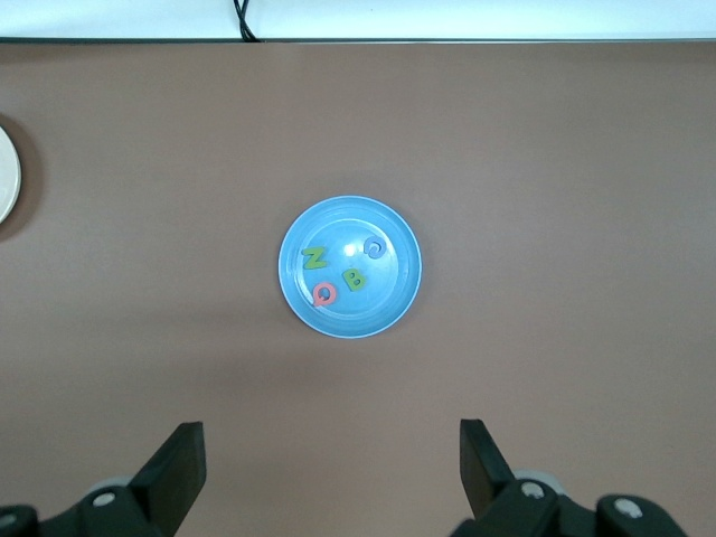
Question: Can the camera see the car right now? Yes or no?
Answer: no

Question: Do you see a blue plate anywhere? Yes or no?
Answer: yes

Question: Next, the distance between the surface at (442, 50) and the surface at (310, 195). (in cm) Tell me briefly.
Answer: approx 28.4 centimetres

